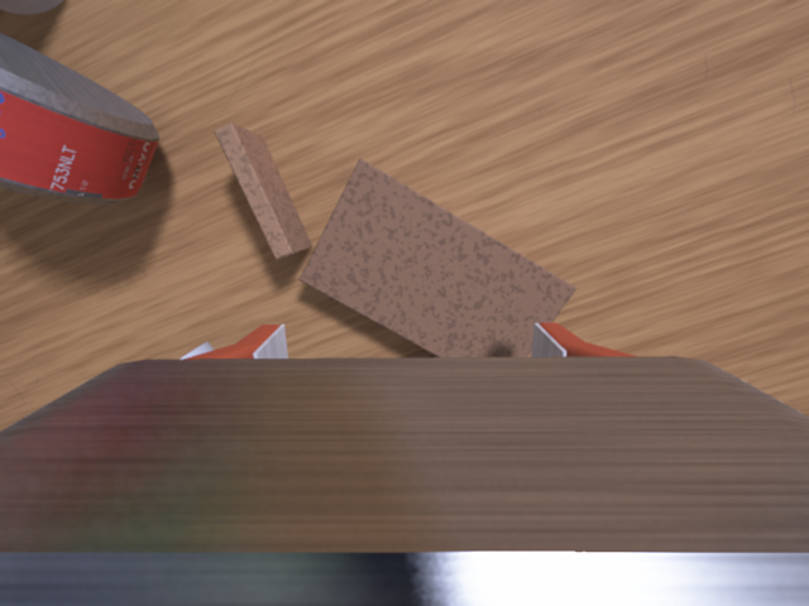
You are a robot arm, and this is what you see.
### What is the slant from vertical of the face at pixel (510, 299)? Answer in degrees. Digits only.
90

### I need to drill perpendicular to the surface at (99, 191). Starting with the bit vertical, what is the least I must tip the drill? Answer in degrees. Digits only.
81

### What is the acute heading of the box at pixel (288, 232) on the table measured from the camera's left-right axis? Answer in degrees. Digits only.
68

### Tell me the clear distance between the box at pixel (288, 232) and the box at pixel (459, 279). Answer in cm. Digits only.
0.5

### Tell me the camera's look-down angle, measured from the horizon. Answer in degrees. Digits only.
75

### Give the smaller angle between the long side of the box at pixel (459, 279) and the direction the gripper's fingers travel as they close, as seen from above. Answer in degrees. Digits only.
30

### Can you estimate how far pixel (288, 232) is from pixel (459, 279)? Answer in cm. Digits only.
7.8

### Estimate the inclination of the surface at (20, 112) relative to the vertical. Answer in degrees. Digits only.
40

